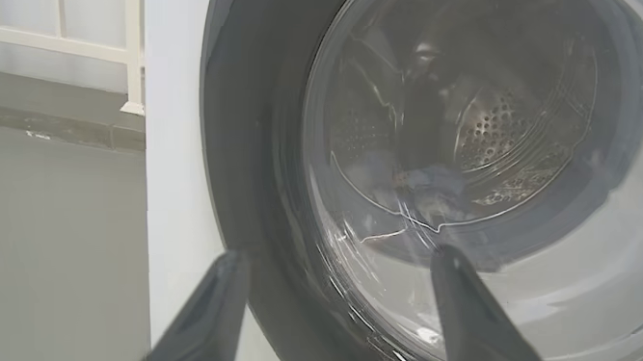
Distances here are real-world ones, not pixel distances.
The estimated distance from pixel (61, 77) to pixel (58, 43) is 133 mm.
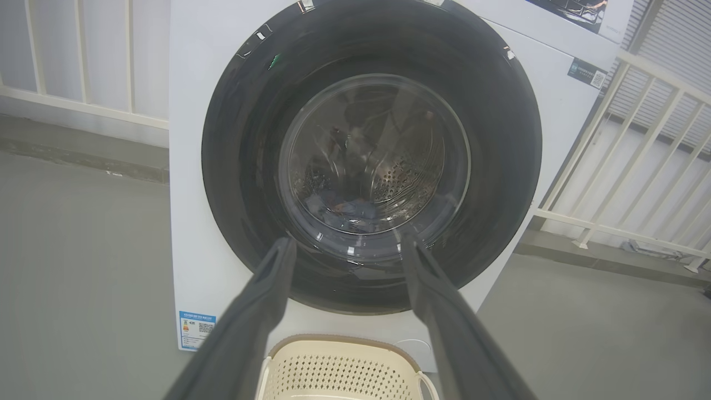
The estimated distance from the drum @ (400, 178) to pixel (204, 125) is 299 mm.
